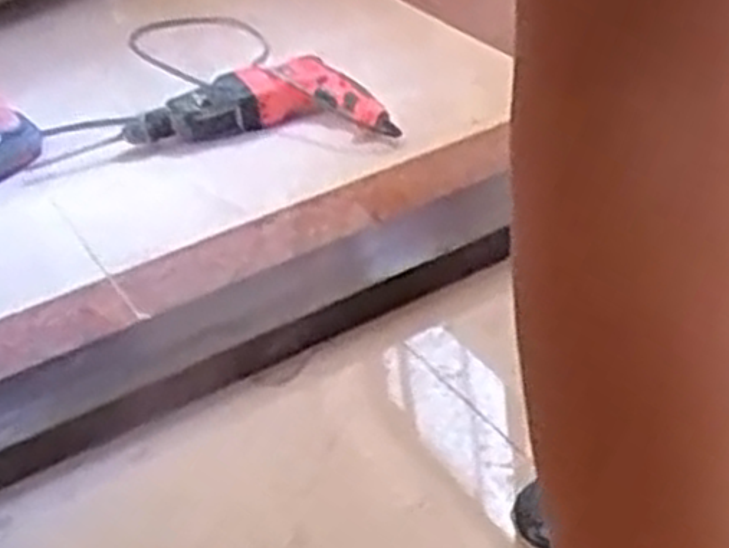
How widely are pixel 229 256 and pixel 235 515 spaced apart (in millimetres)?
459

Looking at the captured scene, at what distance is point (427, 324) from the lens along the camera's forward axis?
4.148 ft

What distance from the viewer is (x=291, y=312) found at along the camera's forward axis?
127.5cm

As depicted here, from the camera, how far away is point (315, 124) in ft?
5.517

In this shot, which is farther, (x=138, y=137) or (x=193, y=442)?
(x=138, y=137)

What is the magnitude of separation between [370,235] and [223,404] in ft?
1.016

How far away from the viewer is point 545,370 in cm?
31.4

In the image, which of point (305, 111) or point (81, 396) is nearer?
point (81, 396)

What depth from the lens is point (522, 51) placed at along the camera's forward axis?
306 mm

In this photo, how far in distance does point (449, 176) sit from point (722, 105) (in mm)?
1188

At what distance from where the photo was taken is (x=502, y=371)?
4.032 feet

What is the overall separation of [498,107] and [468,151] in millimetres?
172

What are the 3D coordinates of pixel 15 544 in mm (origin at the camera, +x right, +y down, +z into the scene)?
(-333, 260, 1066)

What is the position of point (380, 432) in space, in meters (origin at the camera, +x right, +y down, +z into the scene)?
(0.017, 0.166, 1.142)

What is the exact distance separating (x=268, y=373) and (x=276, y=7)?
0.878 m

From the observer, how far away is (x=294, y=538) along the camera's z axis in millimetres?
1036

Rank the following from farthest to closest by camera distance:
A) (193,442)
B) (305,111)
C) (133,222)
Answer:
(305,111), (133,222), (193,442)

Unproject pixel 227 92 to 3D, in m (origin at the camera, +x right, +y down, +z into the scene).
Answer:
(-0.193, -0.259, 1.606)

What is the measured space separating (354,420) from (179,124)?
614 millimetres

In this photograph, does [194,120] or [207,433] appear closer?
[207,433]

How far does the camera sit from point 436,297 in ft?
4.227

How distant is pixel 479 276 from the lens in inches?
51.40

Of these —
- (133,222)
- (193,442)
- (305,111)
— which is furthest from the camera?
(305,111)
